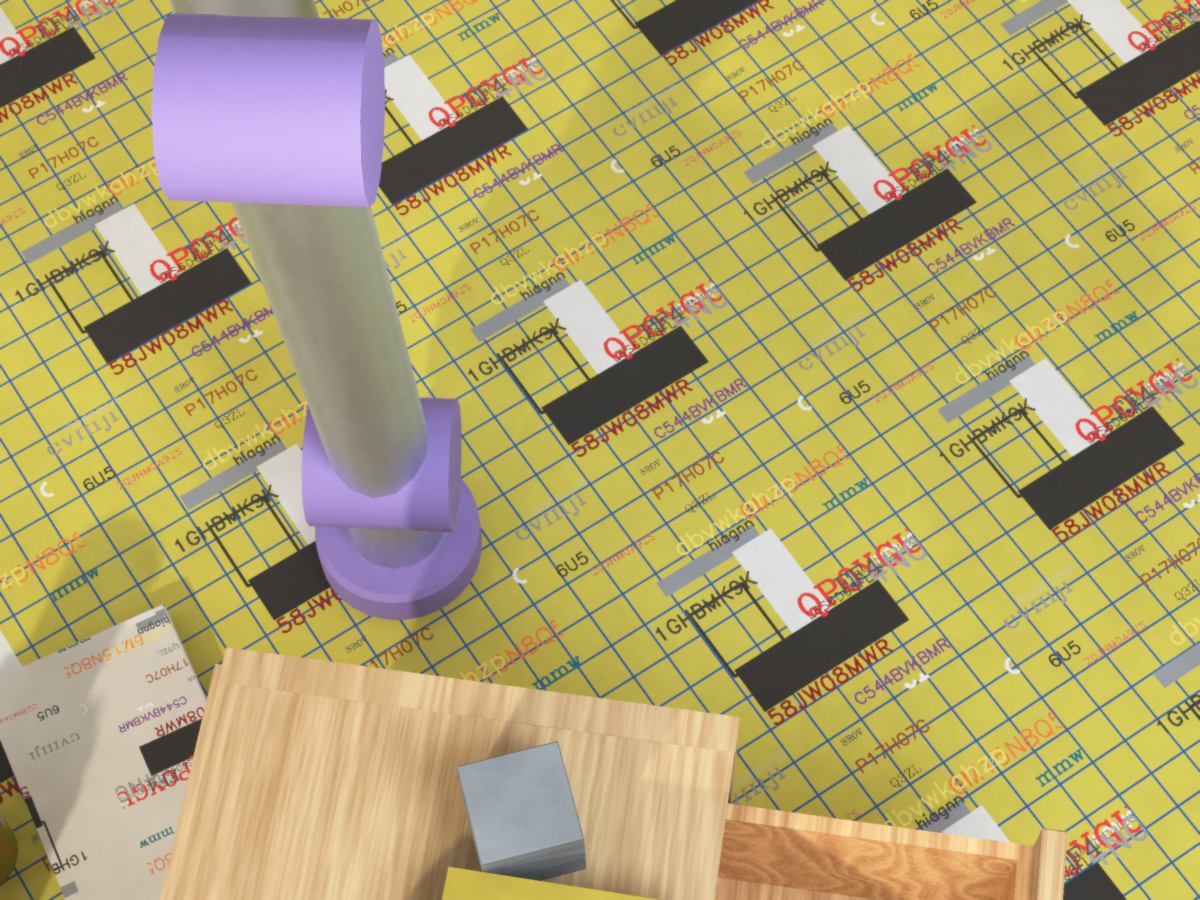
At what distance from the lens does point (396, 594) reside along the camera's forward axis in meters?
1.51

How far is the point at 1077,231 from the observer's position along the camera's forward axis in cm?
165.5

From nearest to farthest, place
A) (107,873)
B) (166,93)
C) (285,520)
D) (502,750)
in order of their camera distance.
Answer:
(166,93) < (502,750) < (107,873) < (285,520)

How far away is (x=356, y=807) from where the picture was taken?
3.823 ft

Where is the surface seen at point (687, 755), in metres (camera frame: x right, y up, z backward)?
(0.041, -0.144, -1.174)

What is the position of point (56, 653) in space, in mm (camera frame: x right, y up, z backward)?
(-331, -124, -1512)

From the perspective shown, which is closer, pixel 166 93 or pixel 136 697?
pixel 166 93

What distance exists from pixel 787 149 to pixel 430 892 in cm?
70.9

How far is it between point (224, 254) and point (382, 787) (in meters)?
0.59

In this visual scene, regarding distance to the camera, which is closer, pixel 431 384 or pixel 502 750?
pixel 502 750

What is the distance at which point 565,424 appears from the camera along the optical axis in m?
1.60

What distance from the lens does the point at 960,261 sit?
164.7 cm

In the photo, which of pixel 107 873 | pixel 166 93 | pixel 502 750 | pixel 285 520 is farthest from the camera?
pixel 285 520

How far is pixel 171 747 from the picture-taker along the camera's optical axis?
148.4cm

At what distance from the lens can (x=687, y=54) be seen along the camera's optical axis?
172.4 cm

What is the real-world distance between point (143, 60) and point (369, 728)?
27.96 inches

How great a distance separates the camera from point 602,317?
1632mm

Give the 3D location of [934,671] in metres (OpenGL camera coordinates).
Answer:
(0.204, -0.135, -1.518)

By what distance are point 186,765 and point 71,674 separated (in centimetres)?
9.4

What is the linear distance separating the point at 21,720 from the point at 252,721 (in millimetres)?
359

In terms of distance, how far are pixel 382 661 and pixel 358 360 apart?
13.68 inches

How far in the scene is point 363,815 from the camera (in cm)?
116.4
